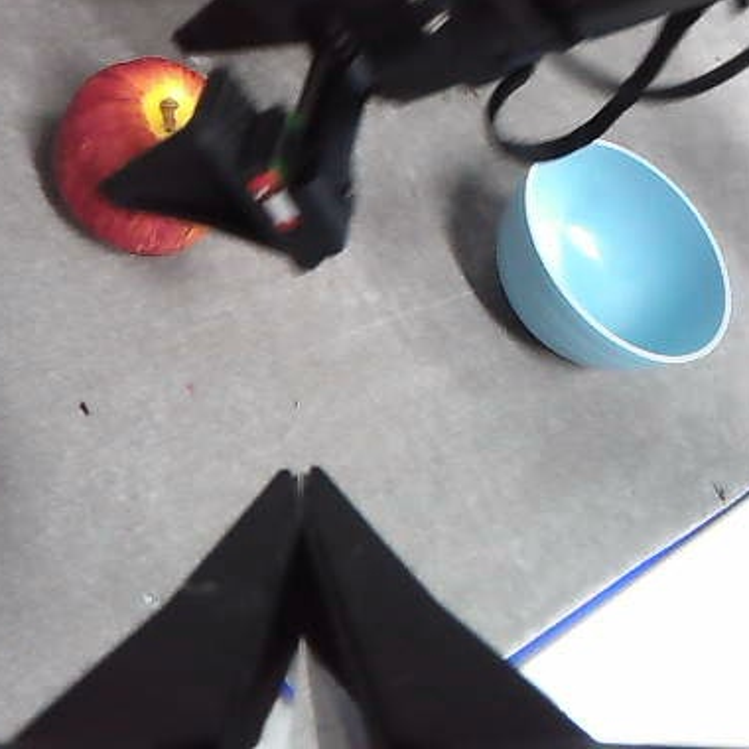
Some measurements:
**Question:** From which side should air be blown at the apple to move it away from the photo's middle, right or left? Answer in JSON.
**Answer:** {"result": "right"}

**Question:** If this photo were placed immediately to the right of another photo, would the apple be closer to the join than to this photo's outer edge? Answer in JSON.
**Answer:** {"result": "yes"}

